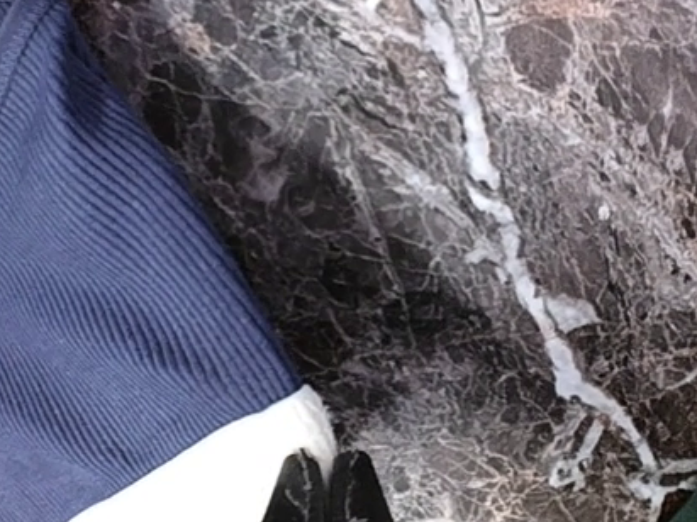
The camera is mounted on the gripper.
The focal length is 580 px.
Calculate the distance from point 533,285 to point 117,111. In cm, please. Approx. 9.9 cm
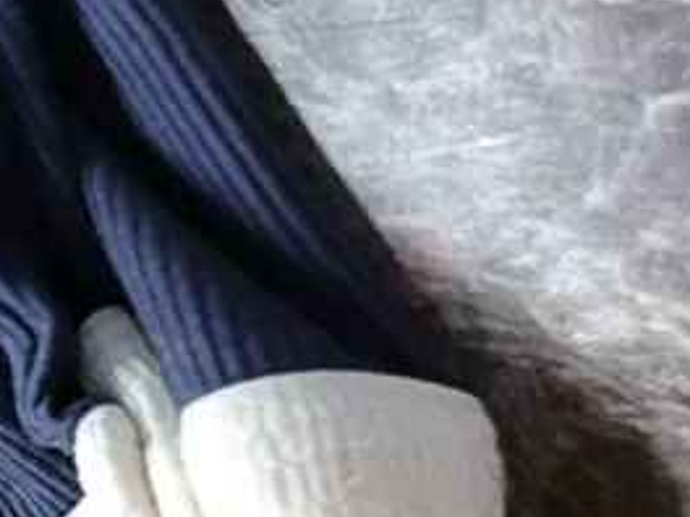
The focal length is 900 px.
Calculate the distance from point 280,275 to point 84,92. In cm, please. Approx. 3.0 cm
